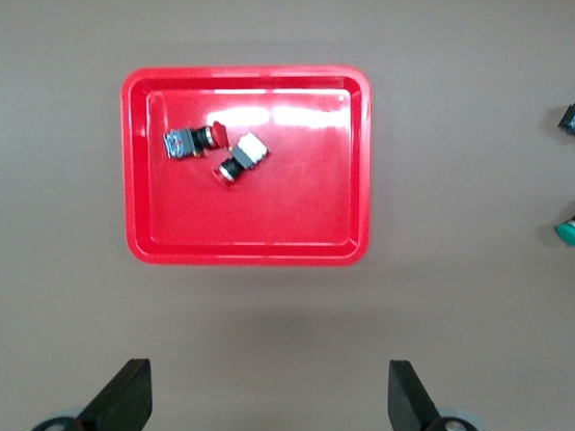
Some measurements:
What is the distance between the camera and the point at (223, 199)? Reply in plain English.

The point at (223, 199) sits 571 mm from the camera.

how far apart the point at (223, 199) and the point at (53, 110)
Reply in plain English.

The segment joining the point at (223, 199) and the point at (53, 110) has a length of 272 mm.

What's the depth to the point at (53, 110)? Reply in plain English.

The depth at the point at (53, 110) is 572 mm.

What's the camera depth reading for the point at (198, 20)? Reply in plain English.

From the viewpoint of this photo, the point at (198, 20) is 549 mm away.

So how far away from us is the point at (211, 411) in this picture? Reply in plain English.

The point at (211, 411) lies at roughly 604 mm from the camera.

